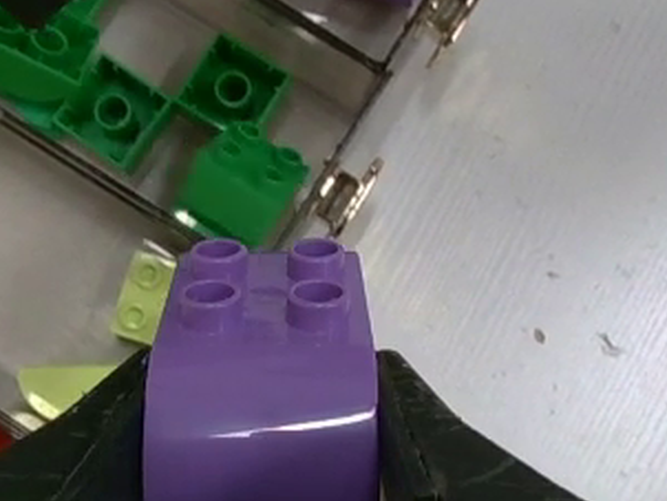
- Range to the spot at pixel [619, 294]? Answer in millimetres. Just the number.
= 343
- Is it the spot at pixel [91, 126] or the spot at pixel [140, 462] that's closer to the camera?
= spot at pixel [140, 462]
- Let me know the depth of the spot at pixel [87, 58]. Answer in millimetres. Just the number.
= 304
